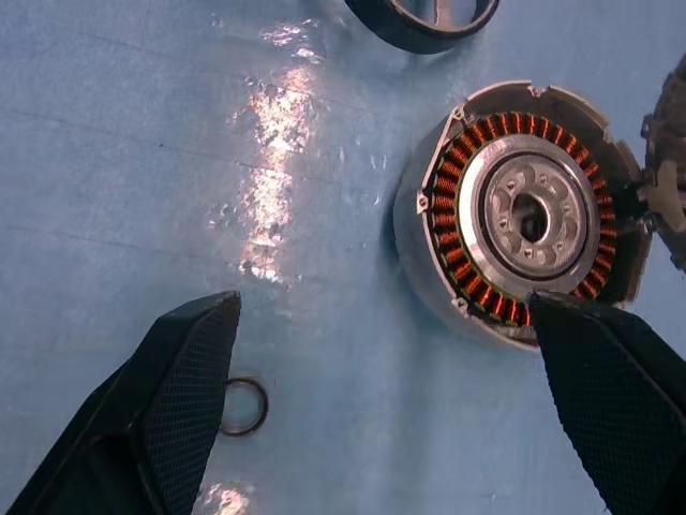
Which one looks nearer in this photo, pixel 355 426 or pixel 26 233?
pixel 26 233

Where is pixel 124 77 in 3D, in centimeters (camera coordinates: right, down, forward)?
(-7.5, -6.3, 14.9)

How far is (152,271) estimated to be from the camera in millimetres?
146

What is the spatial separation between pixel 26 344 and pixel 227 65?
4.64 inches

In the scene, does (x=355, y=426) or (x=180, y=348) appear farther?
(x=355, y=426)

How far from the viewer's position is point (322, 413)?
0.162m

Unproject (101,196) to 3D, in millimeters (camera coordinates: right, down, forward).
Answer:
(-80, -20, 143)

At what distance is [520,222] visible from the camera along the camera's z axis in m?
0.160

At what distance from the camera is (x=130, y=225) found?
0.145 meters

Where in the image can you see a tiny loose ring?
(243,406)

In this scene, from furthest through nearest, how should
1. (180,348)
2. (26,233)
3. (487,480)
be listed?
(487,480)
(26,233)
(180,348)

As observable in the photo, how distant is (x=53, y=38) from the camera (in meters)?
0.144

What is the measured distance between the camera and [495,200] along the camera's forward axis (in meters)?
0.156

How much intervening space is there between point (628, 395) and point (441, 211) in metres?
0.093

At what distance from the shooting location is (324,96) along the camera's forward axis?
0.563 ft

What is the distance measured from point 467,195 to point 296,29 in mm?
96

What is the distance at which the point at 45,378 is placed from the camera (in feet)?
0.426

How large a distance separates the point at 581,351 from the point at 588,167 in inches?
4.50

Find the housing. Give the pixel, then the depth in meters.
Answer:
(525, 220), 0.161 meters
